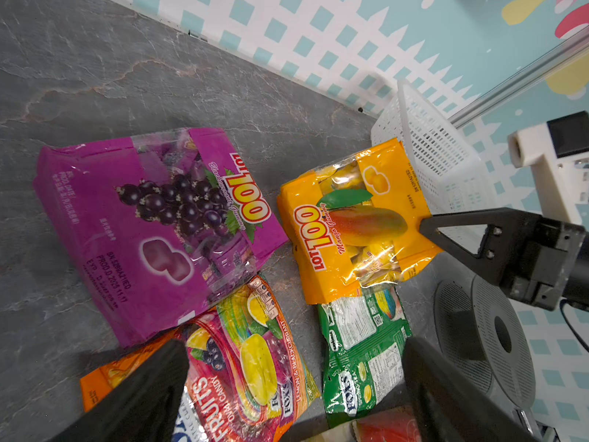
Input: Pretend the robot grabs the green candy bag at <365, 327> and brings it to the purple candy bag at <168, 229>. Does the gripper carry it left or right in the frame?
Output: Left
Input: Depth from the camera, the green candy bag at <365, 327> as reference: is the purple candy bag at <168, 229> closer or farther?
Output: Closer
Input: With the green candy bag at <365, 327> as the fixed target, is the purple candy bag at <168, 229> moved down or up in the image?
Output: Down
